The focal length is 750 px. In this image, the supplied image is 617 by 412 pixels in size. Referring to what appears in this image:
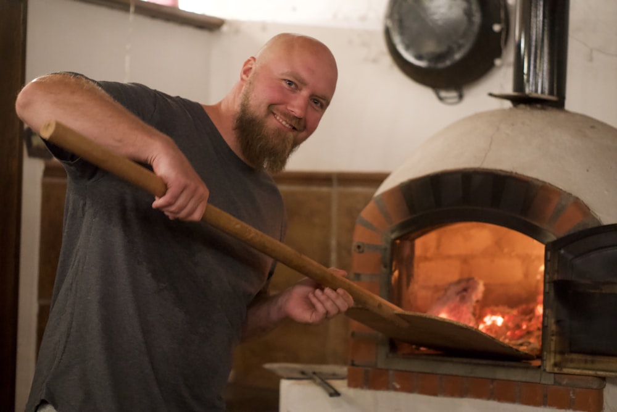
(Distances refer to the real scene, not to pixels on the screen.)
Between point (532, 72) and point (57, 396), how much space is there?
2.05 meters

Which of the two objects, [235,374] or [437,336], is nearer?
[437,336]

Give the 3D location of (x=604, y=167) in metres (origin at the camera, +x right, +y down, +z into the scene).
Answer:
(0.98, -0.13, 2.48)

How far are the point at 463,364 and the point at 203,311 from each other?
4.12ft

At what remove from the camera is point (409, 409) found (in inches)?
103

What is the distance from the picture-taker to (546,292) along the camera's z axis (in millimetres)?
2398

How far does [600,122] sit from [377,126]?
110 cm

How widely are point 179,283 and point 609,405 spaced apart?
154 centimetres

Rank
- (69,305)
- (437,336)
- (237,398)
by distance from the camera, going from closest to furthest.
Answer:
(69,305) < (437,336) < (237,398)

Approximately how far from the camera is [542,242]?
2430 millimetres

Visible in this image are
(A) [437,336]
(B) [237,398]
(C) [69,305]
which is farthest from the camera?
(B) [237,398]

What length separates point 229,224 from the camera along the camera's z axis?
55.6 inches

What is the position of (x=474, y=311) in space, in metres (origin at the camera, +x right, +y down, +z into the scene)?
(0.60, 0.38, 2.71)

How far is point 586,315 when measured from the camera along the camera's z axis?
7.72 feet

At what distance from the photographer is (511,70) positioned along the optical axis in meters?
3.27

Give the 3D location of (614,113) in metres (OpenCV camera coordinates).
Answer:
(1.28, -0.39, 3.12)

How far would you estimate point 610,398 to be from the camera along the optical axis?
234 centimetres

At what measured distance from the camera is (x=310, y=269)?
1.66m

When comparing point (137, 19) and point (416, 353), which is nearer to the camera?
point (416, 353)

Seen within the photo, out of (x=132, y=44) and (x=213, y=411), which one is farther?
(x=132, y=44)

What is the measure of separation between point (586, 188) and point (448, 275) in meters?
0.71

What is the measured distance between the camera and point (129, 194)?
1477 mm

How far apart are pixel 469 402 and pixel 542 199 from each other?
718 mm
